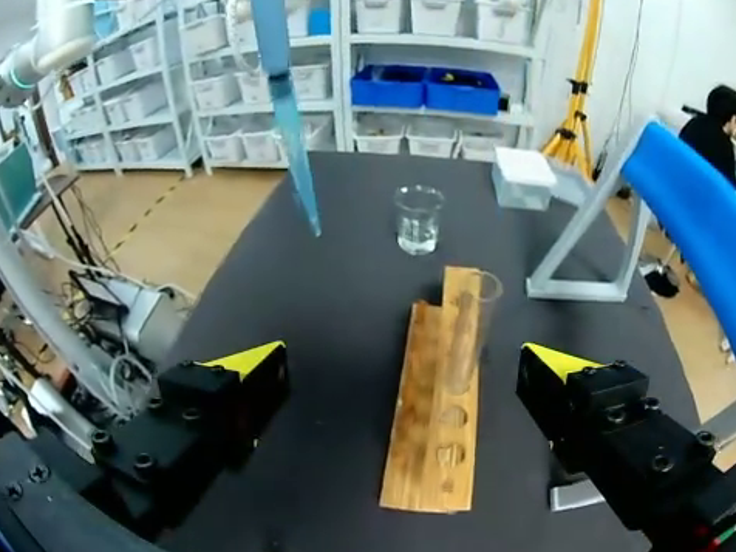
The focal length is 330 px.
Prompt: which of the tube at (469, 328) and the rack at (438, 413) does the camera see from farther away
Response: The rack

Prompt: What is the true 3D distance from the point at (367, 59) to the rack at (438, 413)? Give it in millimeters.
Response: Approx. 2368 millimeters

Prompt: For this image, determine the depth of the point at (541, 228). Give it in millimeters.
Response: Approx. 509 millimeters

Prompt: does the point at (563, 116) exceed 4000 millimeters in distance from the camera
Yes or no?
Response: No

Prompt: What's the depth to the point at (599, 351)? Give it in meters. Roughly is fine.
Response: Approx. 0.33 meters

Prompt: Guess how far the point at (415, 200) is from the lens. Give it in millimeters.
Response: Approx. 458 millimeters

